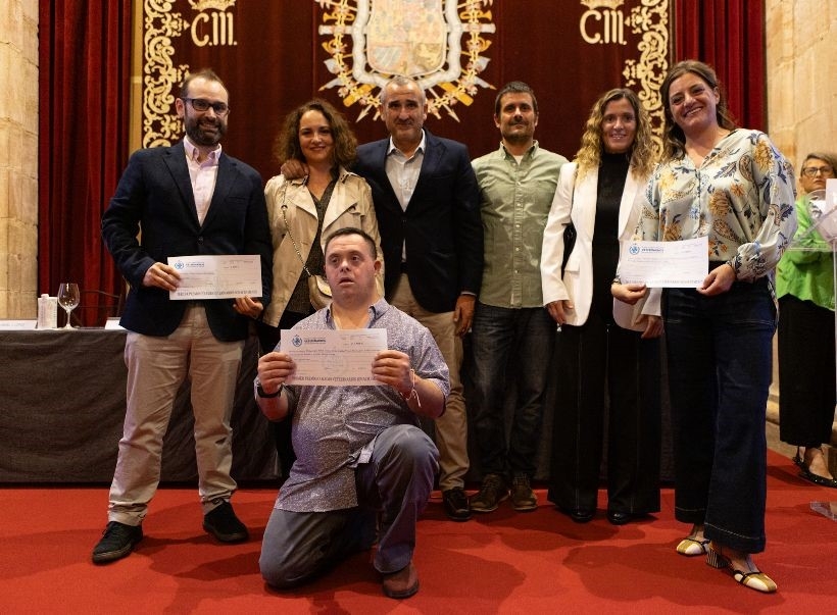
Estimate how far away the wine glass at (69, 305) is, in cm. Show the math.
Edges: (69, 282), (69, 329)
True size ≈ 23.5 cm
Apparent size = 329 − 282 = 47 px
Focal length ≈ 710 px
Distance = focal length × true size ÷ apparent size = 710 × 23.5 ÷ 47 = 355.0 cm
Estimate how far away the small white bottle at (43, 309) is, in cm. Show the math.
Edges: (43, 293), (44, 329)
True size ≈ 18.4 cm
Apparent size = √((44 − 43)² + (329 − 293)²) = 36 px
Distance = focal length × true size ÷ apparent size = 710 × 18.4 ÷ 36 = 362.9 cm
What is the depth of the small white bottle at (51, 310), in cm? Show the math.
Edges: (50, 296), (50, 329)
True size ≈ 17.1 cm
Apparent size = 329 − 296 = 33 px
Distance = focal length × true size ÷ apparent size = 710 × 17.1 ÷ 33 = 367.9 cm
